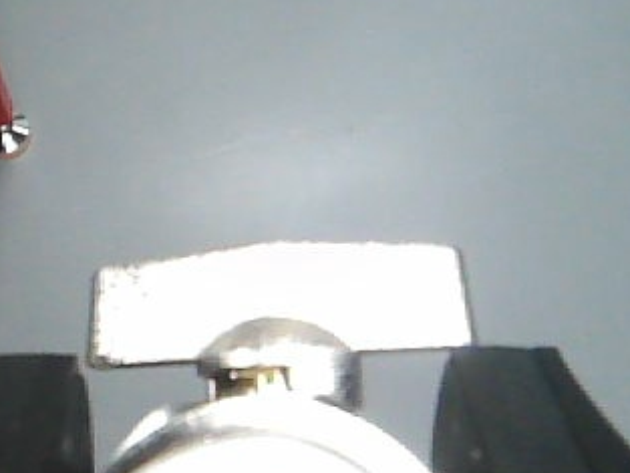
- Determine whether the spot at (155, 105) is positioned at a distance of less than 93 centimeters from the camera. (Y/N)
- N.
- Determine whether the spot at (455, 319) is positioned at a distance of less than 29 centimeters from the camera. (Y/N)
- Y.
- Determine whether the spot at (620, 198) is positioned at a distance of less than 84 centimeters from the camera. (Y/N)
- N.
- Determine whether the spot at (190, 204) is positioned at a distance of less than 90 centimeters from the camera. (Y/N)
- N.
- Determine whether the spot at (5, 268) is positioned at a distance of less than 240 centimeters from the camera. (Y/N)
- Y.
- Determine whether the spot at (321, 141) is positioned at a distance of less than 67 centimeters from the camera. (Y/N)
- N.
